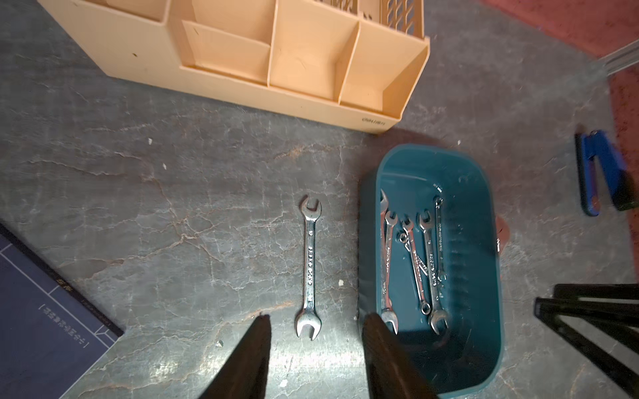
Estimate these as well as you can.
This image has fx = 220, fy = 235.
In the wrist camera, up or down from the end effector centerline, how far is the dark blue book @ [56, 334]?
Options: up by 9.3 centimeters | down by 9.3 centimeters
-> down by 9.3 centimeters
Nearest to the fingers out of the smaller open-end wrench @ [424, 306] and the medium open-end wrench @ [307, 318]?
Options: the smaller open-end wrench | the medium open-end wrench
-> the medium open-end wrench
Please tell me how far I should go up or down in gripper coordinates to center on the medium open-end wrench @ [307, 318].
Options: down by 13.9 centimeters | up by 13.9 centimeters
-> down by 13.9 centimeters
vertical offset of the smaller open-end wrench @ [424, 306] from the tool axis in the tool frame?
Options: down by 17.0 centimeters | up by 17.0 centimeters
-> down by 17.0 centimeters
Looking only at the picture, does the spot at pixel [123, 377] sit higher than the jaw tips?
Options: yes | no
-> no
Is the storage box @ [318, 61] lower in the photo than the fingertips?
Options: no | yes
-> no
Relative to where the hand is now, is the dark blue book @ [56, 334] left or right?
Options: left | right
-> left
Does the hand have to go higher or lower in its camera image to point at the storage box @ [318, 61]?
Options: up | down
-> up
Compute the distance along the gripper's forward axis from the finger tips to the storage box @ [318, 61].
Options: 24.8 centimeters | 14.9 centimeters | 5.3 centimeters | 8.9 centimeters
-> 24.8 centimeters
